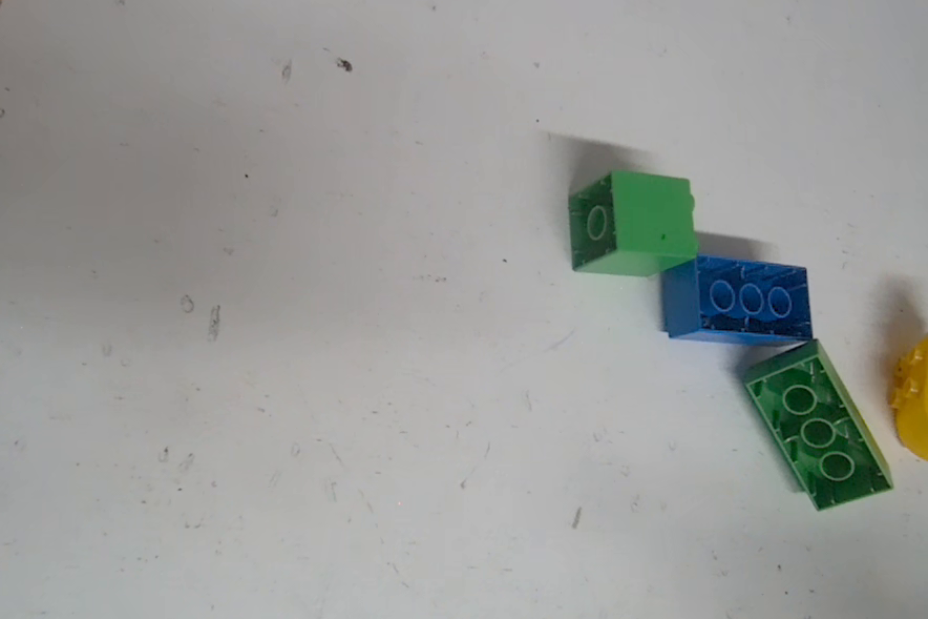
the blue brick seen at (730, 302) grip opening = 34 mm
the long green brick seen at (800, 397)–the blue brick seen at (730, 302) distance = 54 mm
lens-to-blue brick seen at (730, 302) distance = 302 mm
